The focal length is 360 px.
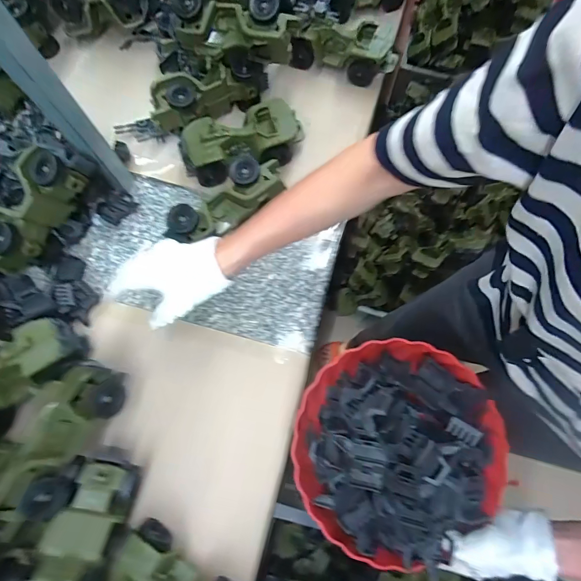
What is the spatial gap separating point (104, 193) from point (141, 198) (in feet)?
0.182

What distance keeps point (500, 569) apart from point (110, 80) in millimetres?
953

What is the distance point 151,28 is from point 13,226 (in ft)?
1.436

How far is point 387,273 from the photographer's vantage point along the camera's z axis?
3.303ft

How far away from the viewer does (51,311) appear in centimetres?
53.2

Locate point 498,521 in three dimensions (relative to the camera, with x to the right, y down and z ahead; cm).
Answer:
(22.8, 25.2, 39.3)

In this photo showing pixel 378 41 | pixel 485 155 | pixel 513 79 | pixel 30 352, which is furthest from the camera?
pixel 378 41

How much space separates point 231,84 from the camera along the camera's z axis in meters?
0.593

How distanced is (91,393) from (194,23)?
0.536 meters

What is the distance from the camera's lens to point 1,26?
34.8 cm

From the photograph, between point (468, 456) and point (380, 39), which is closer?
point (468, 456)

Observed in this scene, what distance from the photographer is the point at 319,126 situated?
2.247 feet

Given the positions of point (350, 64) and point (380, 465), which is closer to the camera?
point (380, 465)

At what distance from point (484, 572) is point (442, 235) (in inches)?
31.18

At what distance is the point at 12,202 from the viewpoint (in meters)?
0.559

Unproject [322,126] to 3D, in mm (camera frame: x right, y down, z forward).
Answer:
(61, -312, 685)

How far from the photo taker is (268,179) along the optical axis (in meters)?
0.536

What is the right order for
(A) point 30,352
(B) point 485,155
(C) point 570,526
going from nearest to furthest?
(B) point 485,155, (C) point 570,526, (A) point 30,352

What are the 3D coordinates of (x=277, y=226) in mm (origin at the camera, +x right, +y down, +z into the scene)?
(-14, -72, 402)

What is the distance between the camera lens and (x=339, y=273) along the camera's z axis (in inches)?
40.83

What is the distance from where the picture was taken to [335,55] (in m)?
0.628

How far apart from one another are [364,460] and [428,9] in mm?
1268

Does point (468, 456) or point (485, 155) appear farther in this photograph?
point (468, 456)
